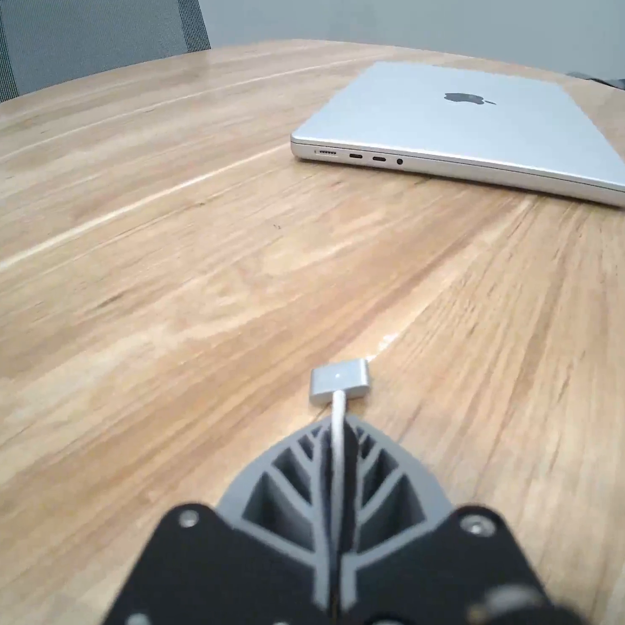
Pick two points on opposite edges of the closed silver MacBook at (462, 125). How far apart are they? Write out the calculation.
Physical span ≈ 21.8 cm
Edge pixels: (324, 105), (613, 148)
Apparent span = √((613 - 324)² + (148 - 105)²) = 292 px
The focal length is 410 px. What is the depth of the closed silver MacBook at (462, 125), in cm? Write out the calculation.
Distance = focal length · physical span / apparent span = 410 · 21.8 / 292 = 30.6 cm
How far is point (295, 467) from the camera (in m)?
0.095
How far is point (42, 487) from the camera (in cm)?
10.4
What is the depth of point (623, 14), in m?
1.559
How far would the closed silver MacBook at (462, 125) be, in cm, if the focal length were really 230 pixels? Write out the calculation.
Distance = focal length · physical span / apparent span = 230 · 21.8 / 292 = 17.2 cm
